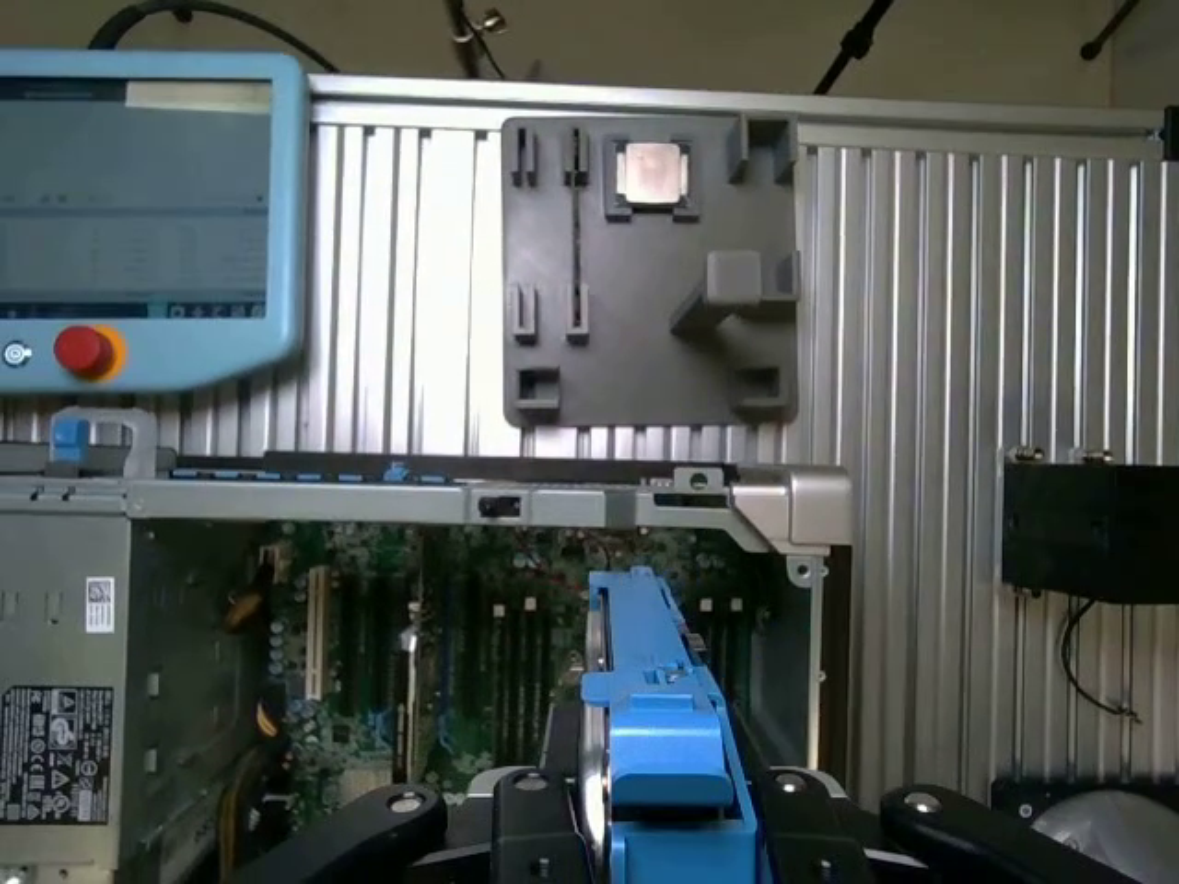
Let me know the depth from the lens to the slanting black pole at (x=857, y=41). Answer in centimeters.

92.2

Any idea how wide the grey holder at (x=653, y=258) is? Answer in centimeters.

19.9

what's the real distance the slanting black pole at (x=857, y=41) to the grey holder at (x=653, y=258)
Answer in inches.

25.3

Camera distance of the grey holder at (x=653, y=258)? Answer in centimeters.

51.0

